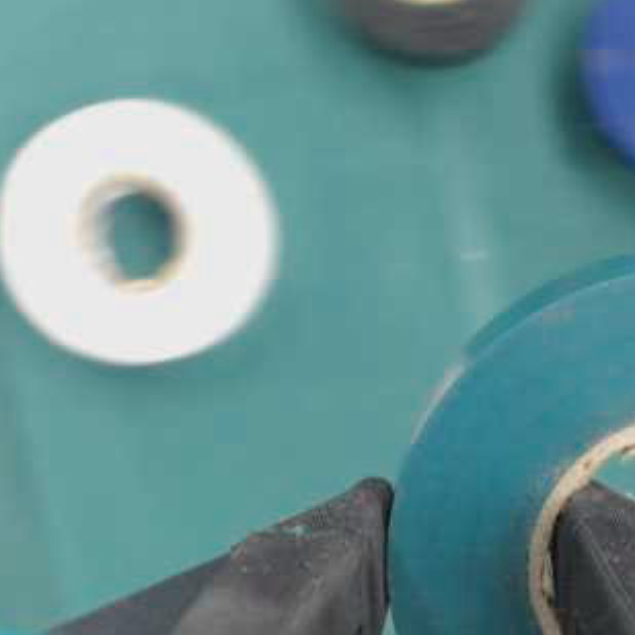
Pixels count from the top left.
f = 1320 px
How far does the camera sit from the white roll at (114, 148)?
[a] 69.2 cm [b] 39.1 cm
b
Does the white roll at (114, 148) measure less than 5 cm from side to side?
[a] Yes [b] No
b
